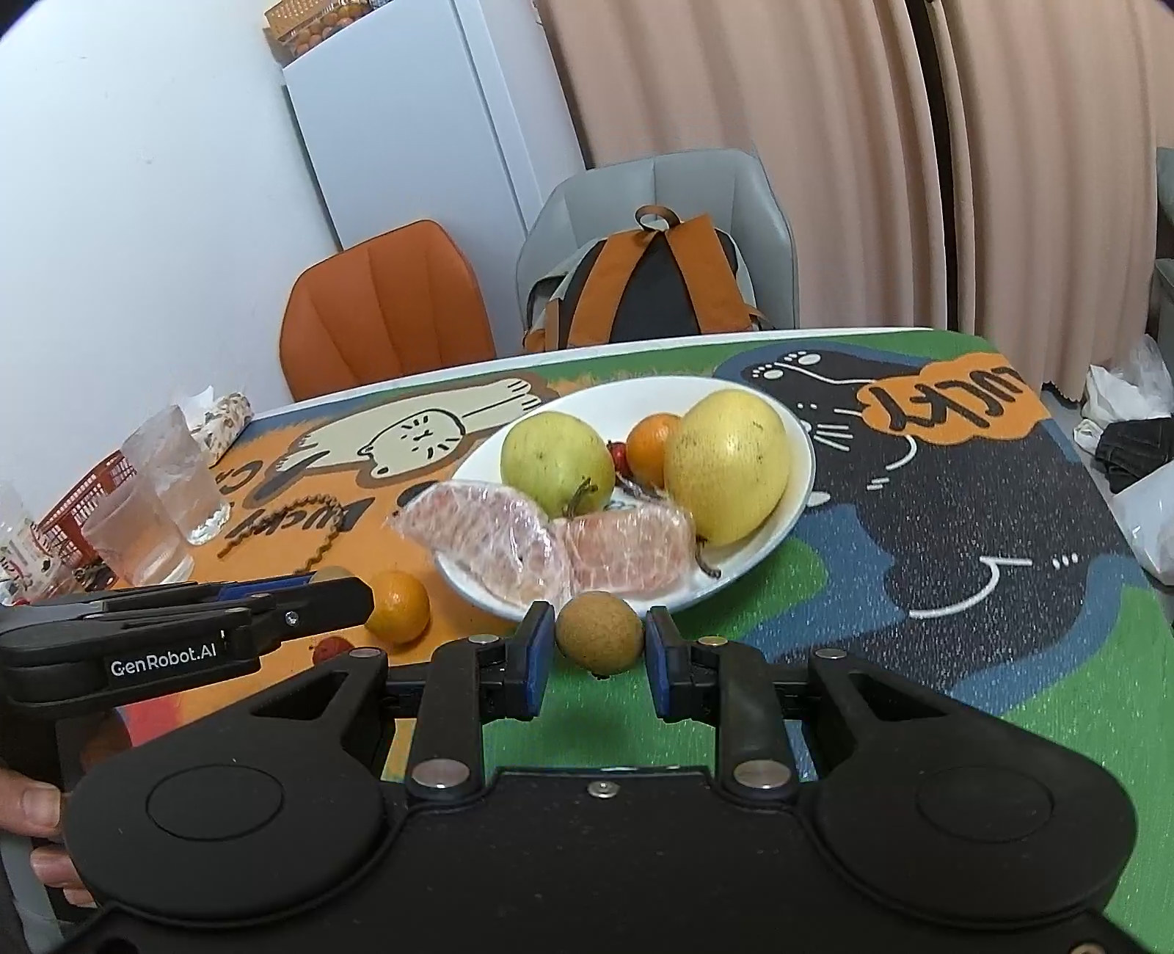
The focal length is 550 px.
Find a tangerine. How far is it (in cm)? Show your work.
Pixel: (650, 435)
Edges: (640, 483), (657, 413)
Size in the image = sqrt((657 - 640)^2 + (483 - 413)^2) = 72 px
Real size ≈ 4.0 cm
Depth = focal length * real size / size in the image = 550 * 4.0 / 72 = 30.6 cm
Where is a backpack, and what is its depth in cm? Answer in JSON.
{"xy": [646, 282], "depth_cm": 73.7}
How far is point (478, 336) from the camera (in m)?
1.07
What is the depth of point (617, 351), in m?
0.52
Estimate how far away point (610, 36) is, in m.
1.10
